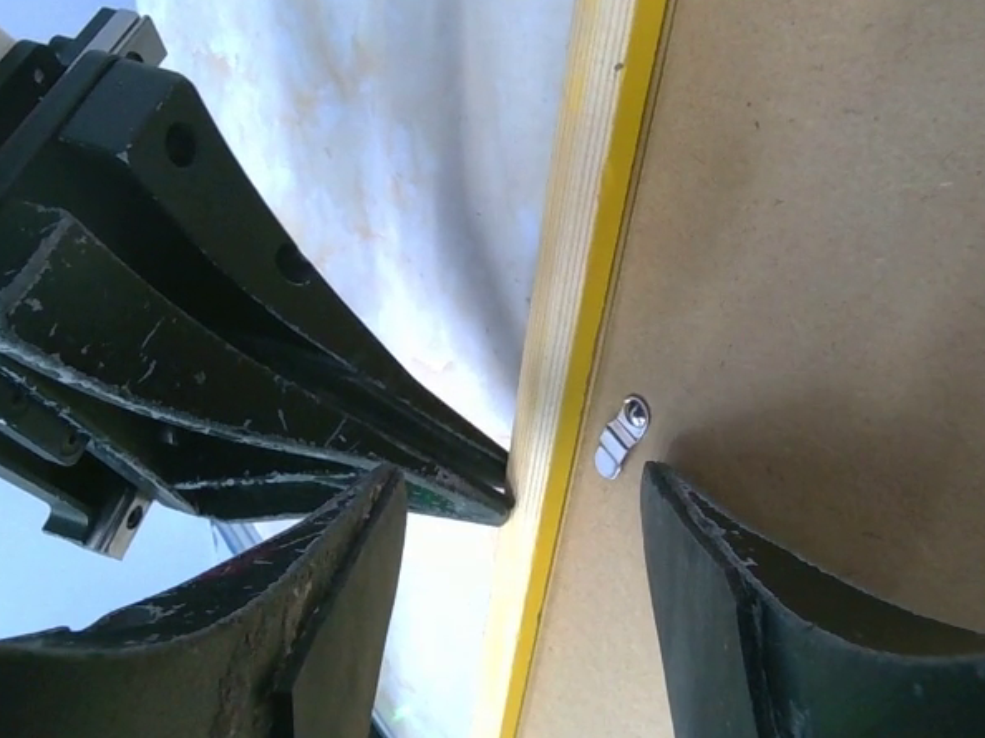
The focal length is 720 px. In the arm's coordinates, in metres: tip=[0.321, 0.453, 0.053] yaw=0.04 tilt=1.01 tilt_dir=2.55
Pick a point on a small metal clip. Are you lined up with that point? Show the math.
Small metal clip: at (622, 432)
Going straight down, the gripper lands at: (591, 452)
Error right in the image ≈ 0.009 m
Error up in the image ≈ 0.009 m
Image right, in the arm's axes = (cos(yaw), sin(yaw)) = (cos(0.04), sin(0.04)) = (0.999, 0.040)
Image up, in the arm's axes = (-sin(yaw), cos(yaw)) = (-0.040, 0.999)
Move = error right * image right + error up * image up = 0.009 * (0.999, 0.040) + 0.009 * (-0.040, 0.999) = (0.009, 0.009) m
Goal = tip + move = (0.321, 0.453) + (0.009, 0.009) = (0.330, 0.462) m
Distance to move = sqrt(0.009^2 + 0.009^2) = 0.013 m
Lined up (within 0.02 m)? 0.013 < 0.02, so yes
